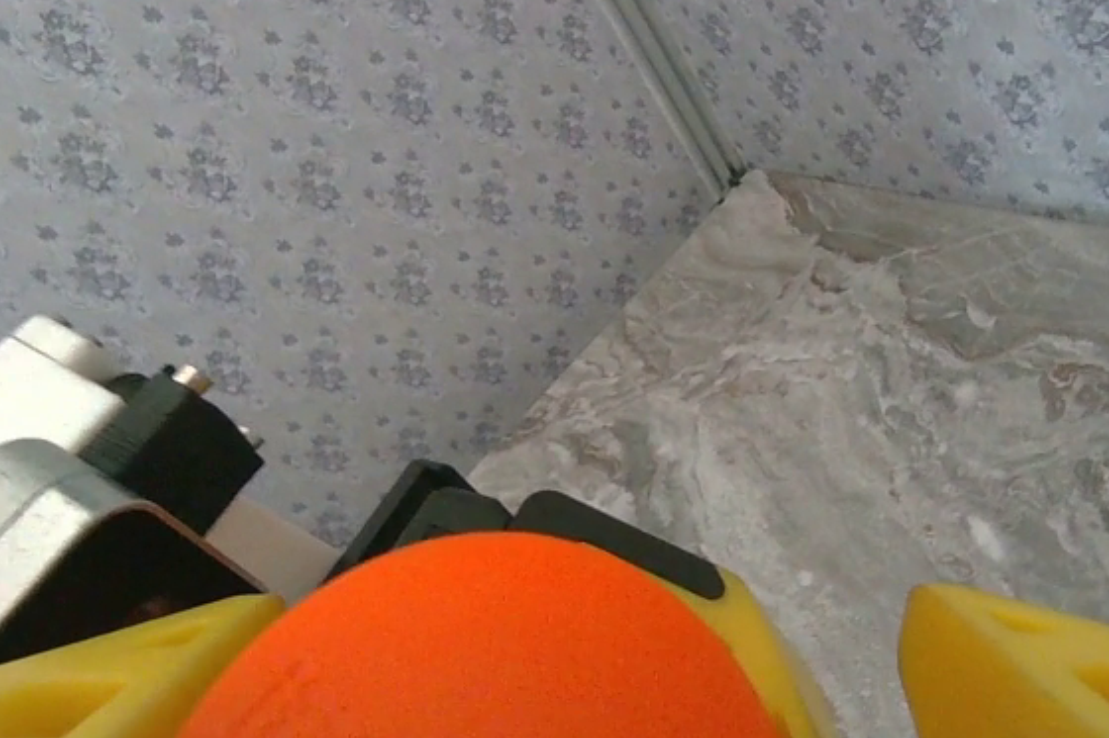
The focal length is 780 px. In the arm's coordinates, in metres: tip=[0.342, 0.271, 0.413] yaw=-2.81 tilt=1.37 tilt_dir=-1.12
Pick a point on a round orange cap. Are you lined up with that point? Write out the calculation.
Round orange cap: at (488, 691)
Spot straight below the gripper: below the picture
Offset right in the picture: about 0.010 m
Offset up in the picture: about -0.024 m, after correcting for the viewing angle (in raw pixels, the point is above the landing spot)
Picture right, in the arm's axes = (cos(yaw), sin(yaw)) = (cos(-2.81), sin(-2.81)) = (-0.946, -0.326)
Picture up, in the arm's axes = (-sin(yaw), cos(yaw)) = (0.326, -0.946)
Move = offset right * picture right + offset up * picture up = 0.010 * (-0.946, -0.326) + (-0.024) * (0.326, -0.946) = (-0.017, 0.019) m
Goal = tip + move = (0.342, 0.271) + (-0.017, 0.019) = (0.325, 0.290) m
Length of the move = sqrt((-0.017)^2 + 0.019^2) = 0.025 m
Lined up (within 0.02 m)? 0.025 >= 0.02, so no
